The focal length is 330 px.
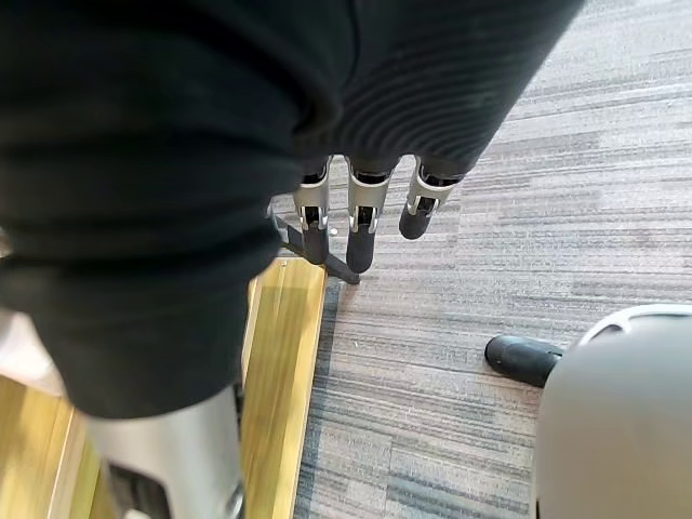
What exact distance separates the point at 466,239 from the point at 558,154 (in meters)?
0.198

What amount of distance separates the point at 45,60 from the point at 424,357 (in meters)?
0.587

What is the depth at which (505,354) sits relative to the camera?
19.59 inches

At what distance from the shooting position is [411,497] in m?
0.527

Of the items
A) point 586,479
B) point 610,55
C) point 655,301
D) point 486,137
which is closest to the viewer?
point 486,137

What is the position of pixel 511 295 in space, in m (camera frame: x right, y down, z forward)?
(0.280, 0.039, 0.525)

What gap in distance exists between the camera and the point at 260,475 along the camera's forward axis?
529mm

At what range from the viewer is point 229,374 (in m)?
0.061

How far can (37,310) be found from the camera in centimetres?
4.4

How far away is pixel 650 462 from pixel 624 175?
1.721 feet

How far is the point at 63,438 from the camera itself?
0.248 metres

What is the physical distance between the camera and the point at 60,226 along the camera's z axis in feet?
0.132

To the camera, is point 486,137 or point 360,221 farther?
point 360,221

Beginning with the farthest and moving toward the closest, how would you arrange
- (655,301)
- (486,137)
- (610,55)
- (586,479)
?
1. (610,55)
2. (655,301)
3. (586,479)
4. (486,137)

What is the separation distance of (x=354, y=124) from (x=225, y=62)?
0.107ft

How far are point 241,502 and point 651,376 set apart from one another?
17.6 cm

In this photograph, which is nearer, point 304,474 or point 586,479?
point 586,479

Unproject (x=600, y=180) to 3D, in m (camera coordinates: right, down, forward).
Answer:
(0.408, -0.142, 0.505)

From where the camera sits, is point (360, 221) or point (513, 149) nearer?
point (360, 221)

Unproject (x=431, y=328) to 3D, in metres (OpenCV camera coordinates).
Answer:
(0.164, 0.099, 0.569)

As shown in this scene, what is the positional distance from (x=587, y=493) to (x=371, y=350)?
46.6cm

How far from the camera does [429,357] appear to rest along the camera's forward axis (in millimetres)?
560

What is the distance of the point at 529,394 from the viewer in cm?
48.9
